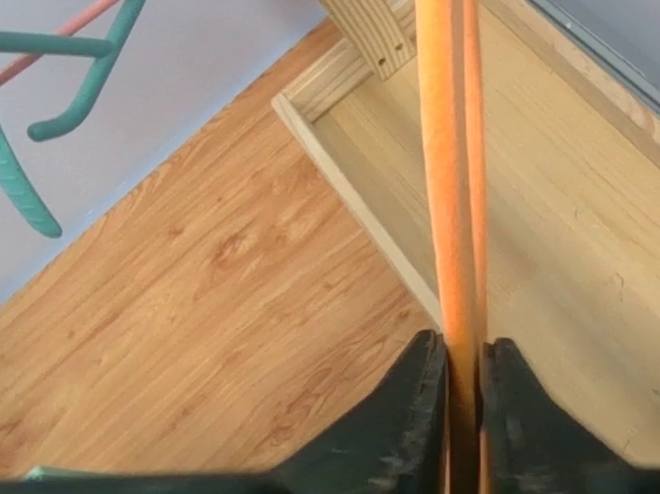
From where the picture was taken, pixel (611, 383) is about 544 mm away.
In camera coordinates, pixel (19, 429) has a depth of 815 mm.
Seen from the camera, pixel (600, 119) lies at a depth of 627 mm.
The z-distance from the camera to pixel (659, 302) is 548 mm.
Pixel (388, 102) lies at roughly 740 mm from the camera.
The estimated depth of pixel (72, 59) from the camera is 745 mm.
